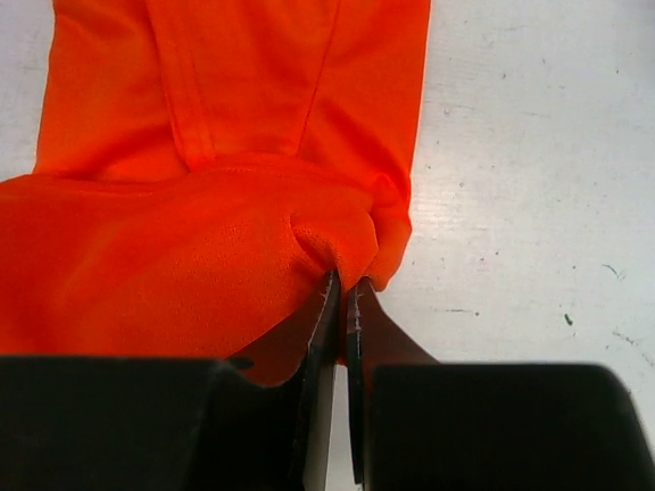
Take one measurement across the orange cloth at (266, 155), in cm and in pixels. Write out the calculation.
Physical size ~ 21.7 cm
Edges: (38, 155), (411, 155)
Size in the image = 411 - 38 = 373 px
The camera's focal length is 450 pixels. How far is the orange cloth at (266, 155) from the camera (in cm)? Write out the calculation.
Depth = focal length * physical size / size in the image = 450 * 21.7 / 373 = 26.2 cm
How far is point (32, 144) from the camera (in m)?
0.26
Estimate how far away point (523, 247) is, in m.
0.29
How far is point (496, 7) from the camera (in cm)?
29.9
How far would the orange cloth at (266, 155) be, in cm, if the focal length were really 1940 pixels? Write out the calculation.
Depth = focal length * physical size / size in the image = 1940 * 21.7 / 373 = 112.9 cm
